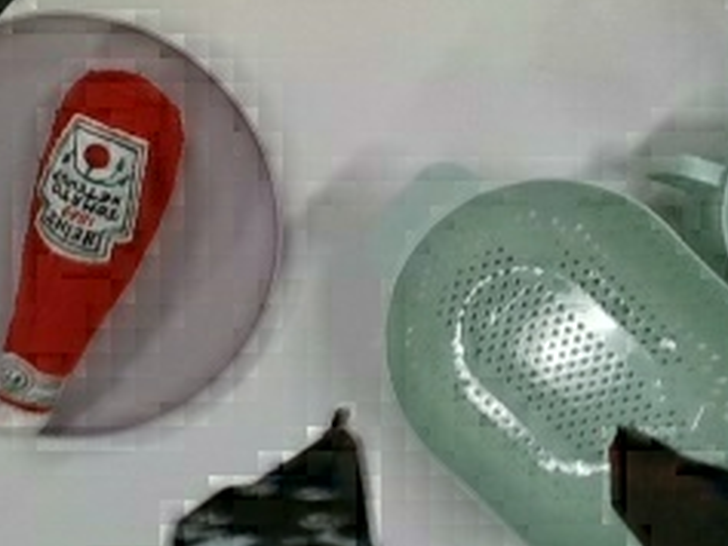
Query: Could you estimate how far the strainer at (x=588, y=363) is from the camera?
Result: 0.560 metres
